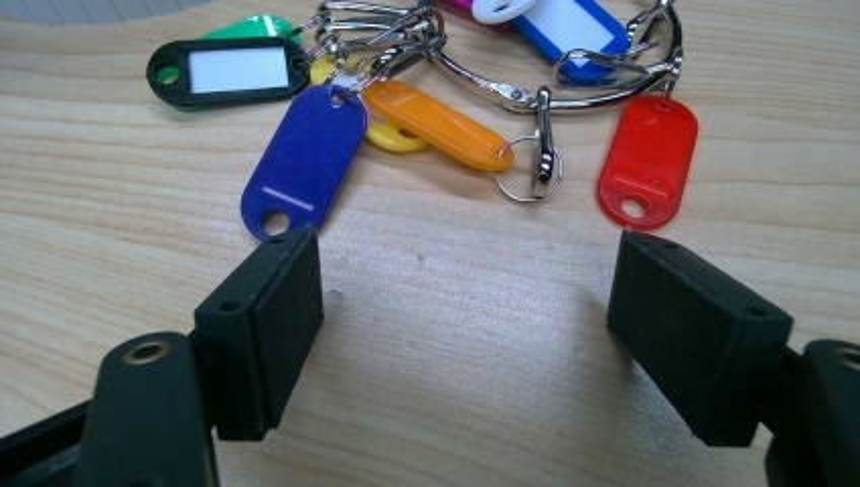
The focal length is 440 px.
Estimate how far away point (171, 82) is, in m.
0.13
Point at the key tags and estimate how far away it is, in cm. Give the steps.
Position in the image: (426, 100)
Edges: (370, 87), (510, 165)
Apparent size = sqrt((510 - 370)**2 + (165 - 87)**2) = 160 px
Actual size ~ 4.5 cm
Depth = focal length * actual size / apparent size = 440 * 4.5 / 160 = 12.4 cm
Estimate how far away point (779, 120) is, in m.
0.14
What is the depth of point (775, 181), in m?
0.12
